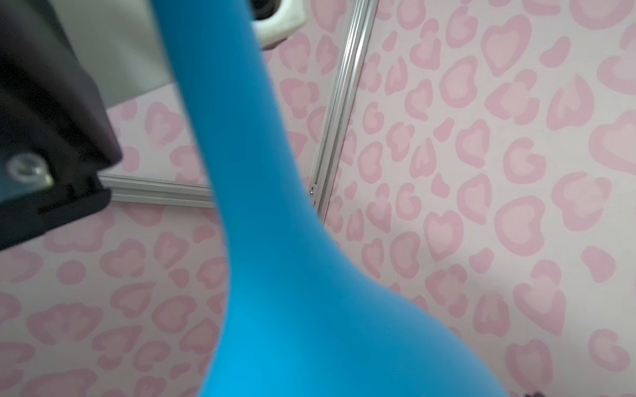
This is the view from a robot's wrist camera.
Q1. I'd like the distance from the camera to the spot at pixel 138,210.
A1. 0.622 metres

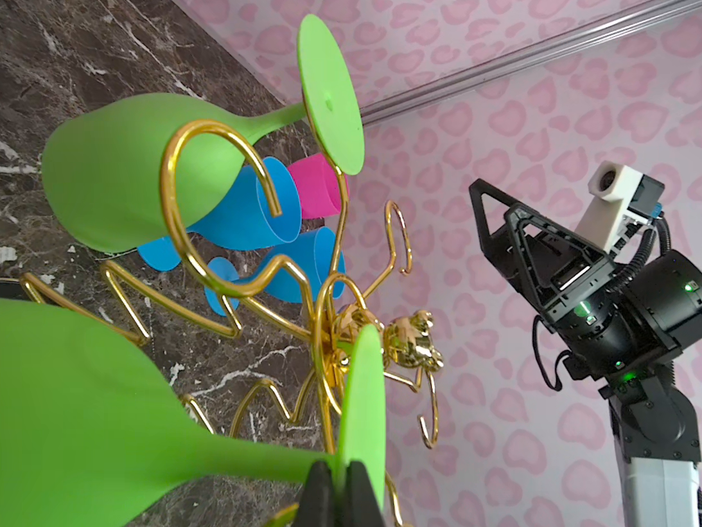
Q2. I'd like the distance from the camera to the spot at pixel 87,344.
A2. 0.134 metres

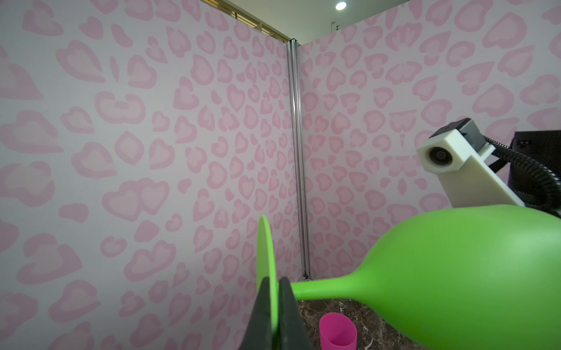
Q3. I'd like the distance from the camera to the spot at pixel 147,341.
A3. 0.413 metres

